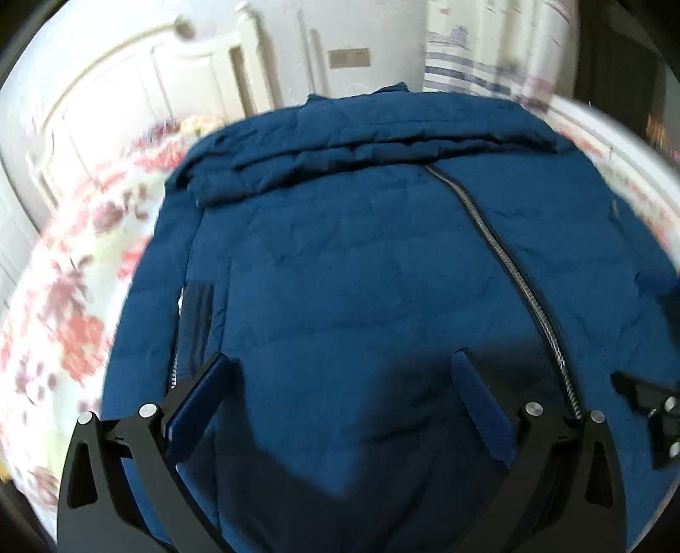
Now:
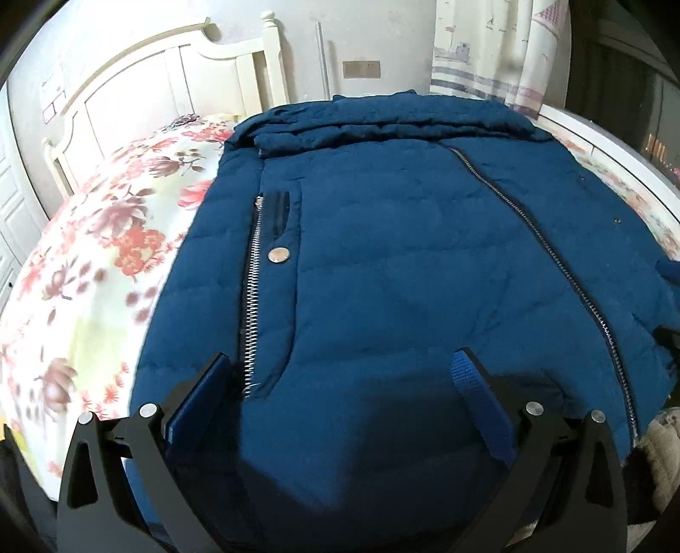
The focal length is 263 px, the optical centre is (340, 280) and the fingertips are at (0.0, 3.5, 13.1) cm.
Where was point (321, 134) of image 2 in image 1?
[270, 169]
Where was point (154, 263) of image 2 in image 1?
[96, 365]
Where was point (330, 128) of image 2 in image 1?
[282, 158]
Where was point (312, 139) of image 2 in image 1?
[258, 179]
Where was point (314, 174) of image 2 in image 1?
[248, 252]
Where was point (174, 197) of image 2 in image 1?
[113, 265]
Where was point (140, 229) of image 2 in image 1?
[80, 318]
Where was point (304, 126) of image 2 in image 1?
[251, 158]
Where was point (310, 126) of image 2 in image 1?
[257, 157]
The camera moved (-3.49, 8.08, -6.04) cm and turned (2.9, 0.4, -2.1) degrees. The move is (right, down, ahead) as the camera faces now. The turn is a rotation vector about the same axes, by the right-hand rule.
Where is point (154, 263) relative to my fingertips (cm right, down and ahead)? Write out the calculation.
In image 1: (96, 365)
Lens distortion: too large to triangulate
Depth by eye ~ 18.7 cm
Right of the camera ~ -16.2 cm
Down from the camera ~ -1.5 cm
Offset = (right, down, depth) - fingertips = (-16.2, -1.5, 18.7) - (0.0, 3.5, 13.1) = (-16.2, -5.0, 5.6) cm
Between the fingers? no
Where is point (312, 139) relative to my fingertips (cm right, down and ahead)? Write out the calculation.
In image 1: (258, 179)
Lens distortion: too large to triangulate
Depth by eye ~ 25.5 cm
Right of the camera ~ -3.1 cm
Down from the camera ~ -15.3 cm
Offset = (right, down, depth) - fingertips = (-3.1, -15.3, 25.5) - (0.0, 3.5, 13.1) = (-3.1, -18.8, 12.4) cm
Between the fingers? no
